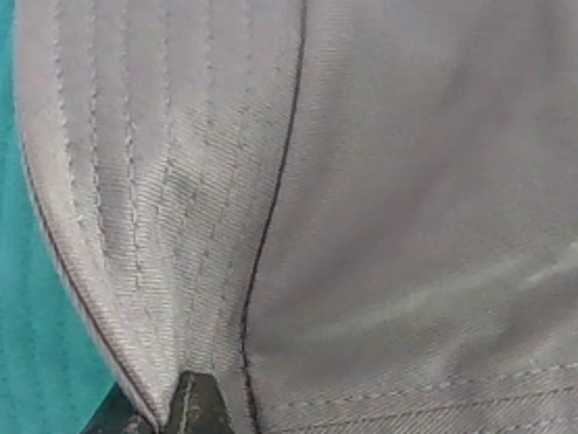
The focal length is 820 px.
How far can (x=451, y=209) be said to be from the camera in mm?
141

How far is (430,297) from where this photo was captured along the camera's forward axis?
0.14 m

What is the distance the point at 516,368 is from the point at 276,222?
4.7 centimetres

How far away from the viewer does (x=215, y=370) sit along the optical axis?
0.14m

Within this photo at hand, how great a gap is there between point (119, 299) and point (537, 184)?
0.229ft

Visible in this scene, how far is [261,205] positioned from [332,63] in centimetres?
2.8

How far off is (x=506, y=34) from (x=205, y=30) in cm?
5.1

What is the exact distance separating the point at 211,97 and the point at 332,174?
0.081 feet

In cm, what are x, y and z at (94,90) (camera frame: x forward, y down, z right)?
(13.1, -2.0, -3.1)

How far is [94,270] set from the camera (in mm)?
119

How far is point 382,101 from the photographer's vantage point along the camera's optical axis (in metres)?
0.15

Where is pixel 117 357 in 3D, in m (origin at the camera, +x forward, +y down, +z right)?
(0.113, 0.020, -0.024)

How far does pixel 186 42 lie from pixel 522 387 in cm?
8.1

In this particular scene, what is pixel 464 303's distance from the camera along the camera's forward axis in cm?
13.9

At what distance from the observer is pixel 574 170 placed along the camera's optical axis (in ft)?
0.45

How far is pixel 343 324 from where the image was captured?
0.461ft

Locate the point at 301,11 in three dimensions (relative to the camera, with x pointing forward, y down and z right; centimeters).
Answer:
(15.0, -3.6, 0.2)

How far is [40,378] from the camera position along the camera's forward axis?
0.477 ft
